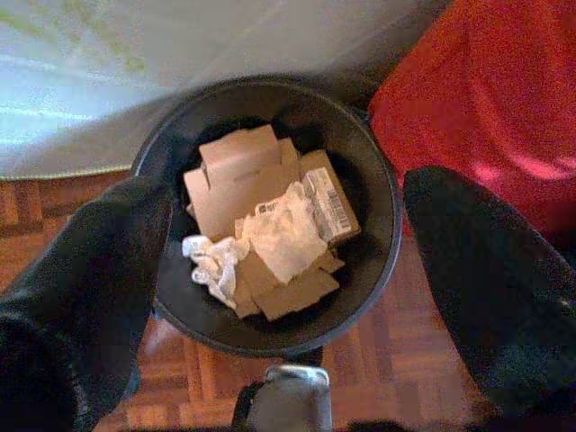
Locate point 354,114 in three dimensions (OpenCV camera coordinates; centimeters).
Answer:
(7.4, -10.7, 40.2)

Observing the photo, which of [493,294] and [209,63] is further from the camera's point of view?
[209,63]

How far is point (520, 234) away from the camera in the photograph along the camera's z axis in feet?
0.216

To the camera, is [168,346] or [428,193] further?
[168,346]

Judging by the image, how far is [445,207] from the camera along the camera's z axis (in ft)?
0.263

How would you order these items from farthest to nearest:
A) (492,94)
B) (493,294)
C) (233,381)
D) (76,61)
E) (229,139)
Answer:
(233,381)
(229,139)
(76,61)
(492,94)
(493,294)

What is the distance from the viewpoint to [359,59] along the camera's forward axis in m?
0.385

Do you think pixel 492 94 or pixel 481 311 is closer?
pixel 481 311

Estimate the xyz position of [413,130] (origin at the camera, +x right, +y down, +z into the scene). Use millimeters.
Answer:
(110, -70, 316)

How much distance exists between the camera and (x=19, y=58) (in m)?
0.280

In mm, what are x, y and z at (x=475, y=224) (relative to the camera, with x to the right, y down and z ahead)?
(36, 3, 70)

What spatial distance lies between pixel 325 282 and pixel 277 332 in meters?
0.099

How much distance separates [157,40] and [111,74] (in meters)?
0.071

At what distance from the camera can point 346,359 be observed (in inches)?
26.05

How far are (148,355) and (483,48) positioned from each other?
0.692 metres

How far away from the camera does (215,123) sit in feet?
1.469

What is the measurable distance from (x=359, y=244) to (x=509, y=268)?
1.391 feet

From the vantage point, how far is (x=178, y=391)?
2.167 ft

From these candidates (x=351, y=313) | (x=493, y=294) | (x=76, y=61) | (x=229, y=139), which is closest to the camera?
(x=493, y=294)

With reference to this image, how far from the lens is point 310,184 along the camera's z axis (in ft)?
1.655

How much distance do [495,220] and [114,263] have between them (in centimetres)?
7.1

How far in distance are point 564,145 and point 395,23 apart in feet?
0.655

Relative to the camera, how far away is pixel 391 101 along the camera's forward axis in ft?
1.123
